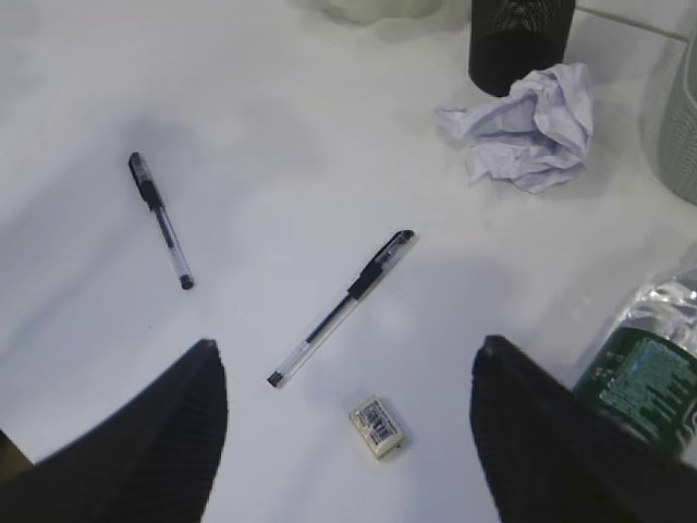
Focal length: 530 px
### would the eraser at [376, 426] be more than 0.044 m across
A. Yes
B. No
B

